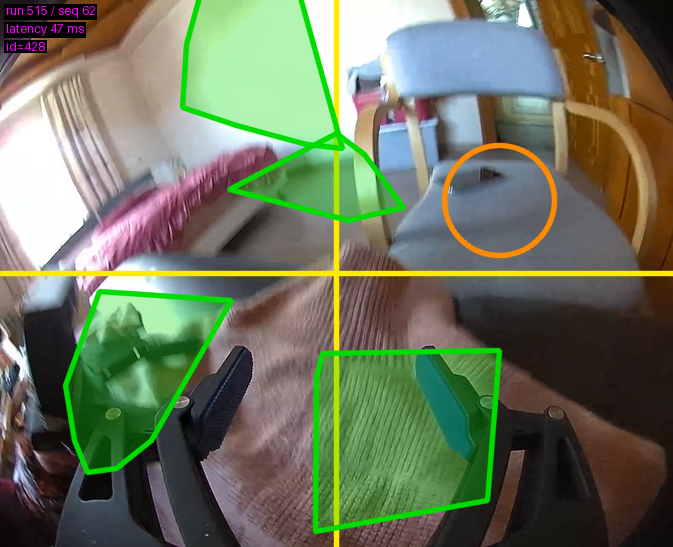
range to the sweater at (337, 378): 5.7 inches
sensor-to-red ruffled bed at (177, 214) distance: 45.2 inches
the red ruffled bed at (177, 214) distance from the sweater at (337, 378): 53.2 inches
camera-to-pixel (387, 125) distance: 63.4 inches
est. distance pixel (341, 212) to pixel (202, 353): 59.3 inches
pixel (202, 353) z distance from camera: 7.9 inches
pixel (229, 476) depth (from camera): 4.1 inches
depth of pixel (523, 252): 11.3 inches
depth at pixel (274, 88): 78.7 inches
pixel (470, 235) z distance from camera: 13.8 inches
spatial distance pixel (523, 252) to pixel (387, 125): 67.7 inches
